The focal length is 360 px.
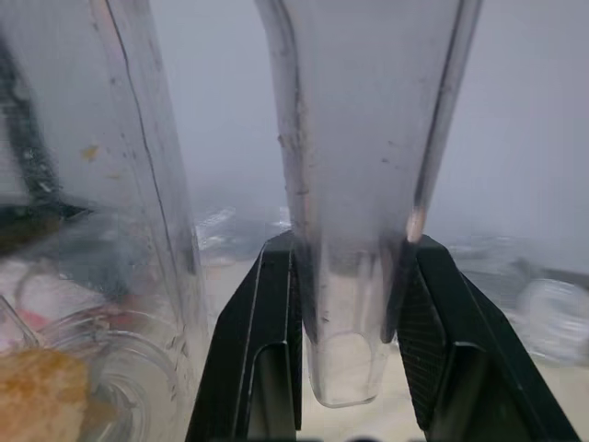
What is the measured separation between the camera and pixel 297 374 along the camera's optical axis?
6.6cm

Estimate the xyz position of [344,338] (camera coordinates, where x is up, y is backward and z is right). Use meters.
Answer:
(-0.026, -0.081, 0.012)

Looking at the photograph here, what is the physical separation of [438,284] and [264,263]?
34 mm

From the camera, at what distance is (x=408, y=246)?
2.80 inches

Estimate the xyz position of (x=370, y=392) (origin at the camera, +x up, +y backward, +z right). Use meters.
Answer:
(-0.048, -0.102, 0.022)

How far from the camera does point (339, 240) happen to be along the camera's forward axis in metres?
0.067

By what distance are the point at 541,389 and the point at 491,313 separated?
0.51 inches

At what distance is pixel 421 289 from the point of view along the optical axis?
0.224 ft

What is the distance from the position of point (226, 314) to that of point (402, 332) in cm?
3.8

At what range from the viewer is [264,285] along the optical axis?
69mm

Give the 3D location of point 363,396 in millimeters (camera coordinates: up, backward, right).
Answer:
(-49, -102, 20)

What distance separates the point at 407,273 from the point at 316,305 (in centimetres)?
2.0

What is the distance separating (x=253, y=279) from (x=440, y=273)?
0.036 m

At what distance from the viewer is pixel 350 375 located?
0.091 metres

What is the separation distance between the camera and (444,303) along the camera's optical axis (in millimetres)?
64

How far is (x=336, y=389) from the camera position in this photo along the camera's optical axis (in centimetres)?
9.5

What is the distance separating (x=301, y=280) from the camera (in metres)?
0.076
